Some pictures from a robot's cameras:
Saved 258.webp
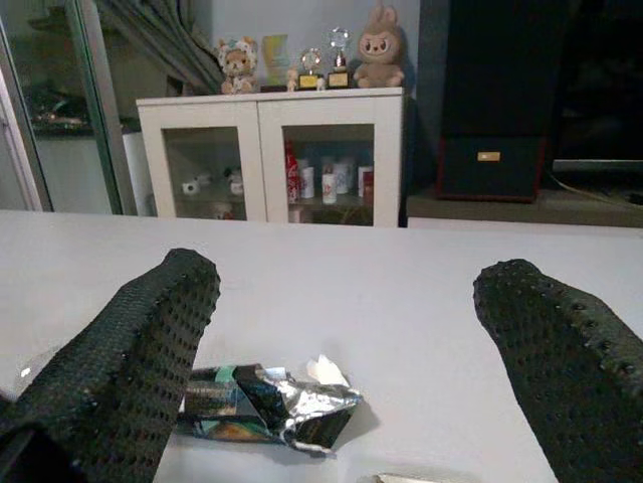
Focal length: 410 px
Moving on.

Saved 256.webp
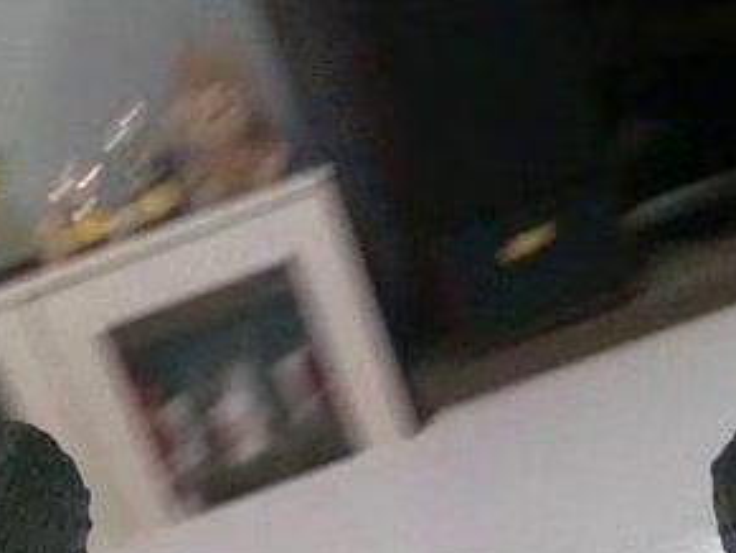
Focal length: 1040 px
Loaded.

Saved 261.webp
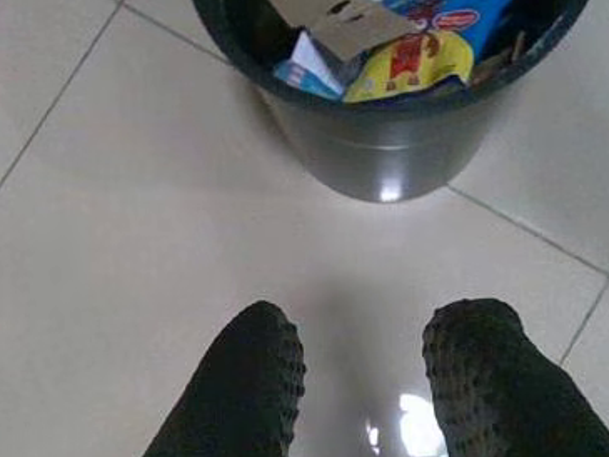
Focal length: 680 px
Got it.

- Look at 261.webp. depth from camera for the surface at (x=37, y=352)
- 66.3 centimetres
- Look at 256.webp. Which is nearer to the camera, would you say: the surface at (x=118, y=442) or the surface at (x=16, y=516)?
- the surface at (x=16, y=516)
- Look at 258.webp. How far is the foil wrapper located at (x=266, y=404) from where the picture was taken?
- 20.8 centimetres
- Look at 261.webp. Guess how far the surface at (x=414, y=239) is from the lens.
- 64.8 centimetres
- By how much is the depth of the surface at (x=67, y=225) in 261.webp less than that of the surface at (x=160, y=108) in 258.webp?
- 36.5 centimetres
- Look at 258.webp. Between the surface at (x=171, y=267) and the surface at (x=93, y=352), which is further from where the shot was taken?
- the surface at (x=171, y=267)
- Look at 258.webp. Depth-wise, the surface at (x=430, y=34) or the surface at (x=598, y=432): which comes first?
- the surface at (x=598, y=432)
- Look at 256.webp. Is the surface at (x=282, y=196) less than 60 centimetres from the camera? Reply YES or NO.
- NO
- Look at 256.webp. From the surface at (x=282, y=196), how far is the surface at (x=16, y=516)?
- 106.0 centimetres
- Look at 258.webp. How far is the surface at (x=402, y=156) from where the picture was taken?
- 99.2 centimetres
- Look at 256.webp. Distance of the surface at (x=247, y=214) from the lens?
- 112.9 centimetres
